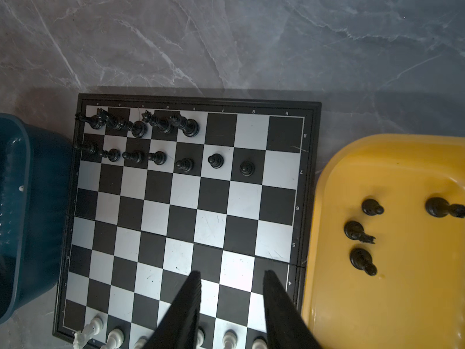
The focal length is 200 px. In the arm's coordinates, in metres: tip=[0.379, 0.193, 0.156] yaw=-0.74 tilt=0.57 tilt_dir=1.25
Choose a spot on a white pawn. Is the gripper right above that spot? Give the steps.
White pawn: pixel (82, 336)
Going straight down, the gripper lands at: (257, 224)
Gap right in the picture ≈ -0.206 m
Gap up in the picture ≈ -0.129 m
Picture right, in the arm's axes = (cos(yaw), sin(yaw)) = (cos(-0.74), sin(-0.74)) = (0.738, -0.674)
Picture up, in the arm's axes = (-sin(yaw), cos(yaw)) = (0.674, 0.738)
Move = gap right · picture right + gap up · picture up = -0.206 · (0.738, -0.674) + (-0.129) · (0.674, 0.738) = (-0.239, 0.044) m
Target = tip + move = (0.379, 0.193) + (-0.239, 0.044) = (0.140, 0.237) m
Length of the move = √((-0.239)² + 0.044²) = 0.243 m
Lined up (within 0.02 m)? 0.243 ≥ 0.02, so no
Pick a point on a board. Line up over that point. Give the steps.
Board: pixel (157, 222)
Going straight down, the gripper lands at: (257, 224)
Gap right in the picture ≈ -0.121 m
Gap up in the picture ≈ -0.004 m
Picture right, in the arm's axes = (cos(yaw), sin(yaw)) = (cos(-0.74), sin(-0.74)) = (0.738, -0.674)
Picture up, in the arm's axes = (-sin(yaw), cos(yaw)) = (0.674, 0.738)
Move = gap right · picture right + gap up · picture up = -0.121 · (0.738, -0.674) + (-0.004) · (0.674, 0.738) = (-0.092, 0.079) m
Target = tip + move = (0.379, 0.193) + (-0.092, 0.079) = (0.287, 0.272) m
Length of the move = √((-0.092)² + 0.079²) = 0.121 m
Lined up before moving (within 0.02 m)? 0.121 ≥ 0.02, so no
